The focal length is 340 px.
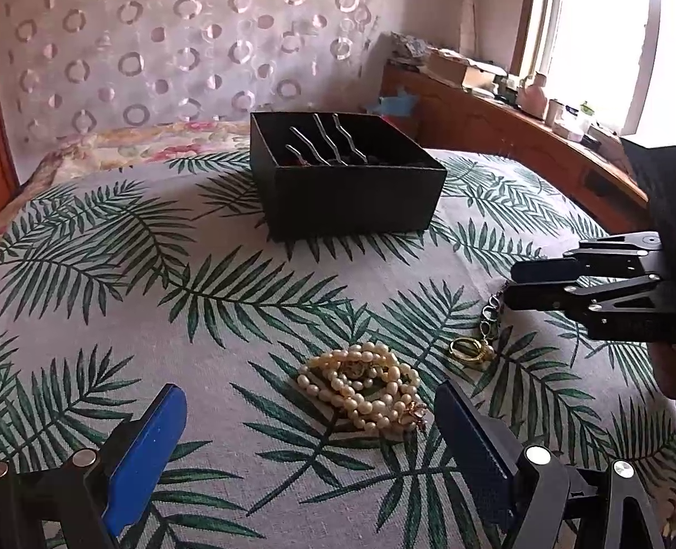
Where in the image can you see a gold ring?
(466, 347)

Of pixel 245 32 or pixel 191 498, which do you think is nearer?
pixel 191 498

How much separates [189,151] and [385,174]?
3.411 ft

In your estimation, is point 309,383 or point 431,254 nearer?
point 309,383

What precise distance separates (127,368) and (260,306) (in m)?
0.08

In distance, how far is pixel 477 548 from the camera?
0.10m

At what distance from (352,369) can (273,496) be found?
70 mm

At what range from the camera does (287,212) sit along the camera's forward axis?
8.50 inches

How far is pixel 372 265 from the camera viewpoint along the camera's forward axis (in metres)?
0.23

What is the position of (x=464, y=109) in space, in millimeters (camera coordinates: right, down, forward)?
(662, -851, 1542)

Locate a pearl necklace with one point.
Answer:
(364, 388)

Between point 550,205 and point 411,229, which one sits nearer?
point 411,229

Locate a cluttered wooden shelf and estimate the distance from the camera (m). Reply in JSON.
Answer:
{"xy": [507, 102], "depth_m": 1.528}

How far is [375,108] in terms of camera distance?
5.845 feet

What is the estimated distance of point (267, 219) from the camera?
0.24 m

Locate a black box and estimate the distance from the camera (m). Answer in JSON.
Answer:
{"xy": [346, 175], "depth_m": 0.212}

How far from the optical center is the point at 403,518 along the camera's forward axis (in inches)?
4.41

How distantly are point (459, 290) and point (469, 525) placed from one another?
14.9 cm

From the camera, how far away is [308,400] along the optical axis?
0.489 feet

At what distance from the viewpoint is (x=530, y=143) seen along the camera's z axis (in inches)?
49.35

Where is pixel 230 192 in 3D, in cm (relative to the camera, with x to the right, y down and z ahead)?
(-9.0, -7.0, 27.6)
